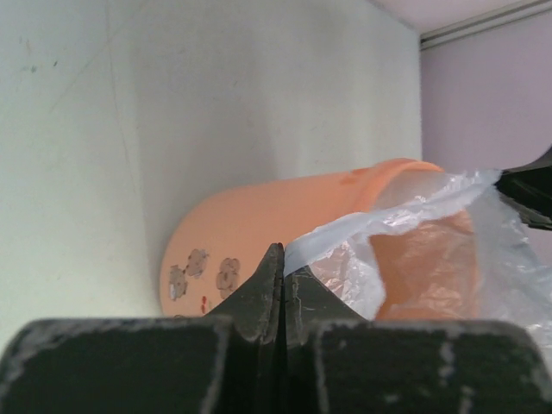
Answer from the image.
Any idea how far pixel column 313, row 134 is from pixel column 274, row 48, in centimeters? 13.5 cm
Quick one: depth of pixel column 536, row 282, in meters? 0.314 m
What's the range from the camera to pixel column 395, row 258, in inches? 14.2 in
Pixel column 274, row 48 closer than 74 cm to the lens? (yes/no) yes
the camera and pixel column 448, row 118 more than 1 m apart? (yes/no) no
